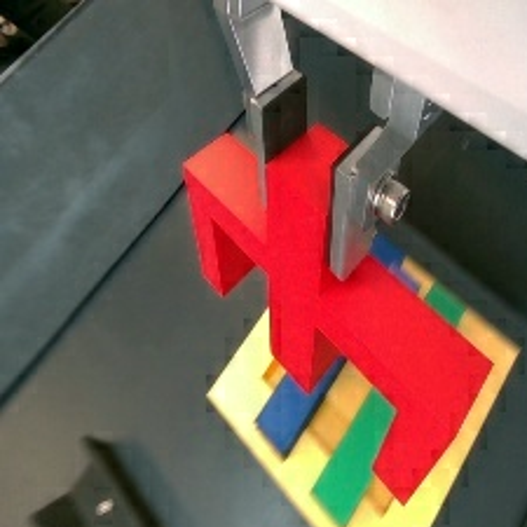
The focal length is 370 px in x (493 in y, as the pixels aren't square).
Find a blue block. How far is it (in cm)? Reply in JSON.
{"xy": [291, 408], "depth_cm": 34.9}
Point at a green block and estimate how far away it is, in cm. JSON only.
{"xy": [340, 488], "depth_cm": 32.2}
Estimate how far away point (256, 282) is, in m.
0.48
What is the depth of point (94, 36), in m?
0.48
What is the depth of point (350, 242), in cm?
12.1
